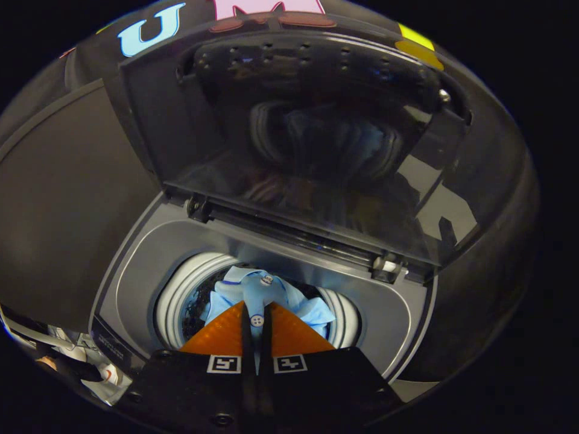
Seen from the camera, the surface at (126, 206) lies at a depth of 0.201 m.
The photo places the surface at (117, 210) at a depth of 0.185 m.
The depth at the surface at (208, 334) is 0.082 m.
